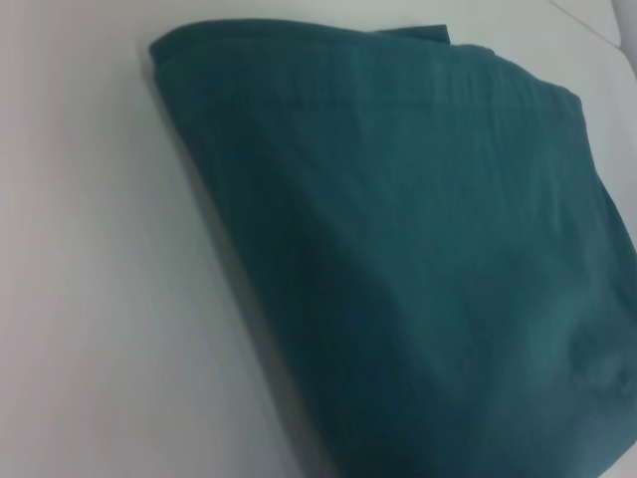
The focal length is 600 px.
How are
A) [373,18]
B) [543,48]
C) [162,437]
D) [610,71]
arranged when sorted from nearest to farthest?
[162,437]
[373,18]
[543,48]
[610,71]

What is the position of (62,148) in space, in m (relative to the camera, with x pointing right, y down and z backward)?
(-0.068, -0.025, -0.166)

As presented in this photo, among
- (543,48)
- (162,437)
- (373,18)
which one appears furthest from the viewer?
(543,48)

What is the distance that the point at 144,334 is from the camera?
16.8 cm

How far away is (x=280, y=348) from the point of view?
20.0 centimetres

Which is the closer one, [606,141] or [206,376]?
[206,376]

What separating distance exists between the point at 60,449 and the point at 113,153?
0.267 ft

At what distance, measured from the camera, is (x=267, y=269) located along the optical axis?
0.20 meters

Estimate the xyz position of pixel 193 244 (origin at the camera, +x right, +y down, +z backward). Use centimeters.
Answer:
(-3.6, 0.1, -18.7)

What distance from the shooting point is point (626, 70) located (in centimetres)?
60.6

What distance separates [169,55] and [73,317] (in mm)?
92

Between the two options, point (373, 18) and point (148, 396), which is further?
point (373, 18)

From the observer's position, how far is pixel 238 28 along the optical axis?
0.22 m

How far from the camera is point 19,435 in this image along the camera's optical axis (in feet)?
0.46

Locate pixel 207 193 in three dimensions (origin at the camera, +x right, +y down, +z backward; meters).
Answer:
(-0.034, -0.016, -0.196)

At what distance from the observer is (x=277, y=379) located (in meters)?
0.20

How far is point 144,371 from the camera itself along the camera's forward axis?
165mm

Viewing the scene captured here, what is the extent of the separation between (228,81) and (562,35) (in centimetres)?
39.0

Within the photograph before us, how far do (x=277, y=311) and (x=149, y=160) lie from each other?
0.06 m

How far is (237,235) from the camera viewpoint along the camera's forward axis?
19.8 centimetres

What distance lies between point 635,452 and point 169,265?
341 mm

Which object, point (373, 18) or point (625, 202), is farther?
point (625, 202)
